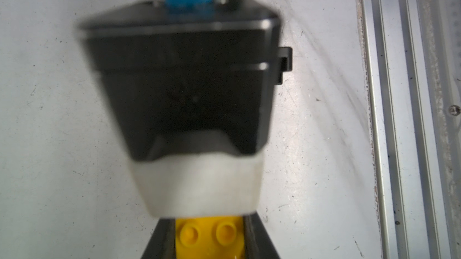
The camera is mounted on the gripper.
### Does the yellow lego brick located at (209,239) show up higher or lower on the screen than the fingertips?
Lower

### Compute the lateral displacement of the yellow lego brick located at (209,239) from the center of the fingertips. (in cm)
0.2 centimeters to the left

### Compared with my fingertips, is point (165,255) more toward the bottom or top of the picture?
Bottom

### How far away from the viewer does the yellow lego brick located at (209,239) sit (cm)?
About 8.3 centimeters

